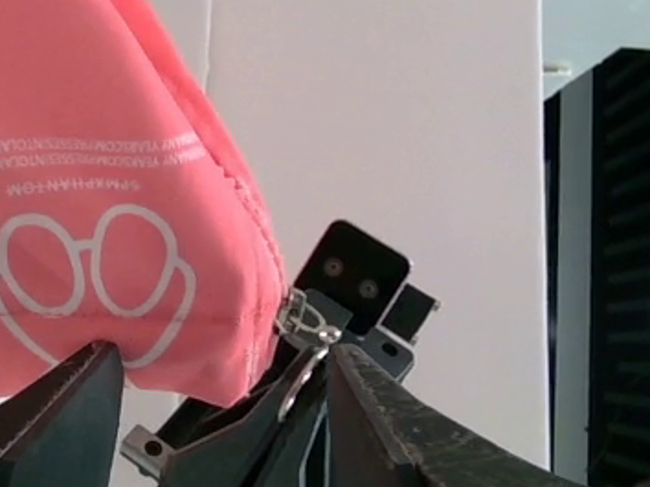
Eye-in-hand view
I need to know whether the zipper slider at pixel (302, 318) is less than 6 cm from the hand's fingertips.
Nope.
